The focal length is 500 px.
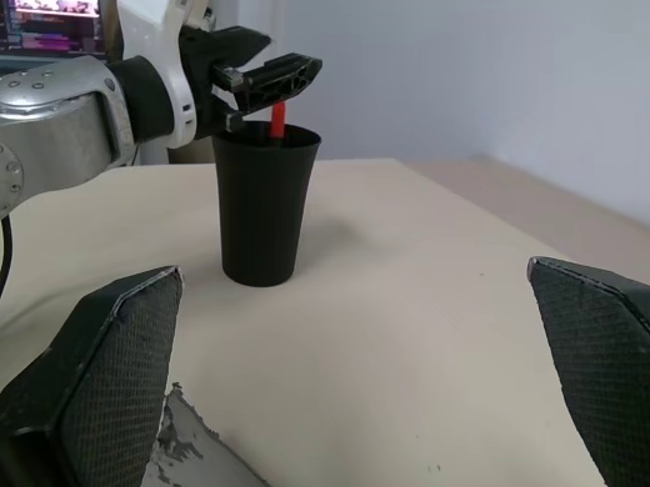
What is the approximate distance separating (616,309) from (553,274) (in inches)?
0.76

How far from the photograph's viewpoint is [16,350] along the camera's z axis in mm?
283

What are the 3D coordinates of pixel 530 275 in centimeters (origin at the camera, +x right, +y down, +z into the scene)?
(4.3, 0.7, 10.4)

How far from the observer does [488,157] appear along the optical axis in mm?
824

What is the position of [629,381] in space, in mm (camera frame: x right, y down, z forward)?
(43, 20, 71)

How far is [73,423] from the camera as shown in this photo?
5.7cm

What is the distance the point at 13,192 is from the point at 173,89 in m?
0.10

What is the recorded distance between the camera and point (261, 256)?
15.20 inches

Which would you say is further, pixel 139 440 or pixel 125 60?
pixel 125 60

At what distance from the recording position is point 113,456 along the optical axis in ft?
0.22

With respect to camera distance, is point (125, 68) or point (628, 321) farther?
point (125, 68)

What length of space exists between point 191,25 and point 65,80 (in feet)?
0.24

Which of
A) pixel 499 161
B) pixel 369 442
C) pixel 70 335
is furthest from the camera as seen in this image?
pixel 499 161

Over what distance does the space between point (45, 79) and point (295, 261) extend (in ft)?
0.76

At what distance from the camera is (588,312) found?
0.269 ft

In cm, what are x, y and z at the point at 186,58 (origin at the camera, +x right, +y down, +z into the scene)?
(-7.7, -10.4, 27.3)

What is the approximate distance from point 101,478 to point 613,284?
81 millimetres

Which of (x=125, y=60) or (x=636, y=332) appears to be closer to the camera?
(x=636, y=332)

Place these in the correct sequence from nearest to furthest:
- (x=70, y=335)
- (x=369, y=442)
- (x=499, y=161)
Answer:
(x=70, y=335)
(x=369, y=442)
(x=499, y=161)

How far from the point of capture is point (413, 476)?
9.37 inches

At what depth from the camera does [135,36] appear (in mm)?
267

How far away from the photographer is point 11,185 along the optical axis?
23.2 cm

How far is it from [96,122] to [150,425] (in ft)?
0.70
